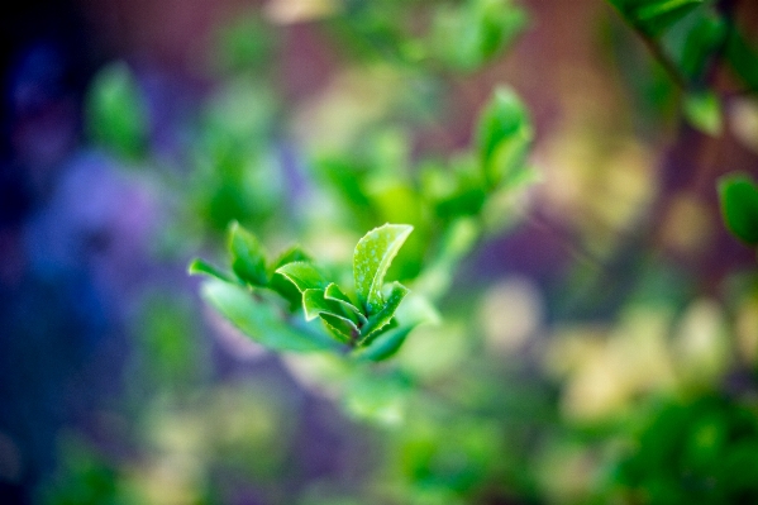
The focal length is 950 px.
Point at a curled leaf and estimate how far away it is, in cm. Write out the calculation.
Location: (376, 262)
Edges: (362, 306), (390, 224)
Size in the image = sqrt((390 - 362)^2 + (306 - 224)^2) = 87 px
Actual size ≈ 1.8 cm
Distance = focal length * actual size / size in the image = 950 * 1.8 / 87 = 19.7 cm
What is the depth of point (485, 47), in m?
0.27
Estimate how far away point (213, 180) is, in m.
0.30
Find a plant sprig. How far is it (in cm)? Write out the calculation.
Location: (310, 296)
Edges: (189, 268), (399, 304)
Size in the image = sqrt((399 - 189)^2 + (304 - 268)^2) = 213 px
Actual size ≈ 4.8 cm
Distance = focal length * actual size / size in the image = 950 * 4.8 / 213 = 21.4 cm
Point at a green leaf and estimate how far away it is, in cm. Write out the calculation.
Location: (260, 319)
Edges: (201, 287), (334, 348)
Size in the image = sqrt((334 - 201)^2 + (348 - 287)^2) = 146 px
Actual size ≈ 3.5 cm
Distance = focal length * actual size / size in the image = 950 * 3.5 / 146 = 22.8 cm
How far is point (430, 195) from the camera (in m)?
0.26
